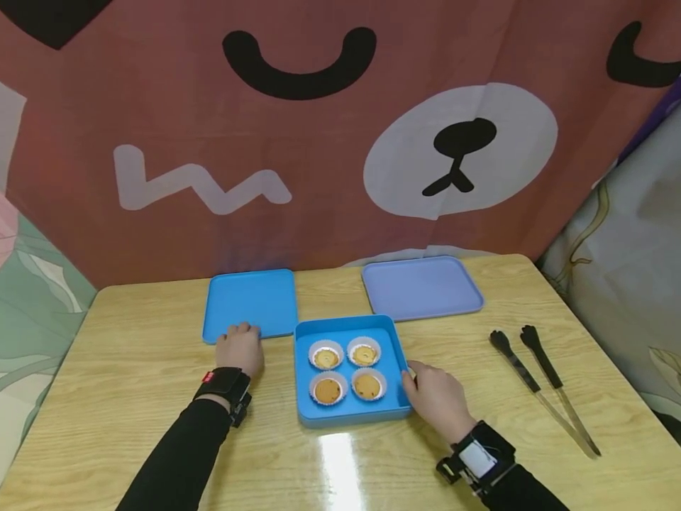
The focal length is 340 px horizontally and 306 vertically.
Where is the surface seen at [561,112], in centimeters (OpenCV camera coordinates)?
(34.4, -24.6, 53.0)

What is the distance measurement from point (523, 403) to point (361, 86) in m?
0.61

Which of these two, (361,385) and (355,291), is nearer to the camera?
(361,385)

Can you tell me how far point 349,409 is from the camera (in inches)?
21.39

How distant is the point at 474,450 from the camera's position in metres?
0.41

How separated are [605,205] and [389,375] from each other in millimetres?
565

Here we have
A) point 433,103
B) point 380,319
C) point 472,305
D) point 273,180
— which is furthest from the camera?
point 472,305

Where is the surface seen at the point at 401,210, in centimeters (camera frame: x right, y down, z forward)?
(11.9, -9.7, 66.1)

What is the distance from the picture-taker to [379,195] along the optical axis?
0.62 m

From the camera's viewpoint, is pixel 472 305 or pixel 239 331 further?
pixel 472 305

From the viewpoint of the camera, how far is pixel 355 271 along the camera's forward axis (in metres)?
0.78

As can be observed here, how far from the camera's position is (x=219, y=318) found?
67.0cm

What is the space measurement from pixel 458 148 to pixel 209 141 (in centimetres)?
40.0

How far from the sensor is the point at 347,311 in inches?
27.17

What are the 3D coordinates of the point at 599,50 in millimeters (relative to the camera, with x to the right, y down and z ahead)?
(349, -307, 462)

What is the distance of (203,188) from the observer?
1.817 ft

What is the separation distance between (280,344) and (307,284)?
0.18 meters

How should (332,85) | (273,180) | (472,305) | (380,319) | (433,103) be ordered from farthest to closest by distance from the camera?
(472,305) > (380,319) > (273,180) > (433,103) > (332,85)

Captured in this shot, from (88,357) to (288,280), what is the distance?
41.0cm

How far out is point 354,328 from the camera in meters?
0.63

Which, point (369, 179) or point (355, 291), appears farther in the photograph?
point (355, 291)

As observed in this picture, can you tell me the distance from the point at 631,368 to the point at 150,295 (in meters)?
0.95

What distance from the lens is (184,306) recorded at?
2.304 feet
